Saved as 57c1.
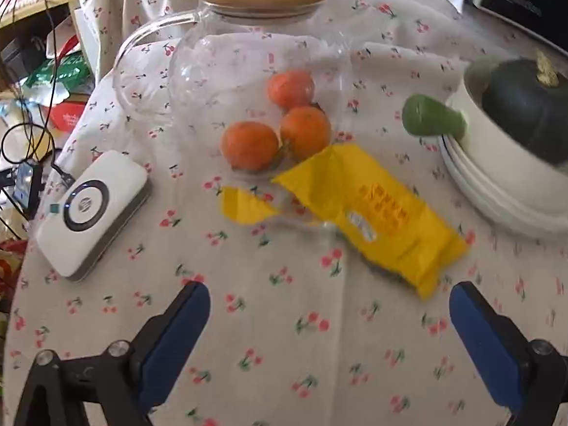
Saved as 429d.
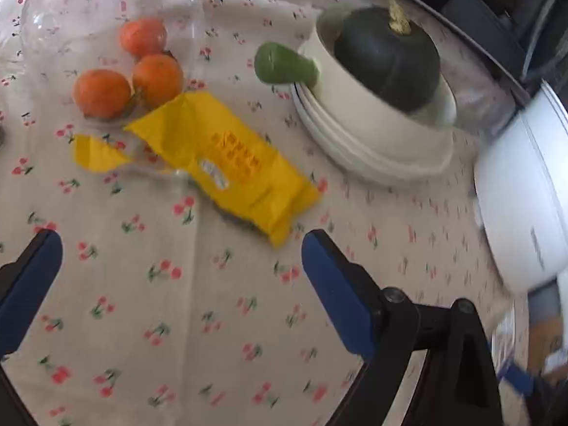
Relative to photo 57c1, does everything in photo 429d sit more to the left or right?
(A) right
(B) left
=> (B)
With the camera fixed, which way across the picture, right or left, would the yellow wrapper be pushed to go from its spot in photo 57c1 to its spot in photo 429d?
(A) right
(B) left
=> (B)
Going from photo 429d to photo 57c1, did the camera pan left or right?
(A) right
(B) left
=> (B)
